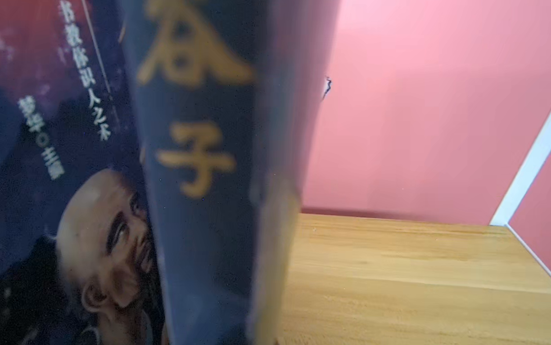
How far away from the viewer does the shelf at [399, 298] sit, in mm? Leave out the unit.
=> 209
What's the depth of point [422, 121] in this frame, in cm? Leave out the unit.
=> 37.1
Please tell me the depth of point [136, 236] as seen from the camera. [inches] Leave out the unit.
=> 4.3
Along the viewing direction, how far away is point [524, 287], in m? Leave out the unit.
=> 0.225
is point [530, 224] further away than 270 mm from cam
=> Yes
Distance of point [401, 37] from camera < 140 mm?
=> No
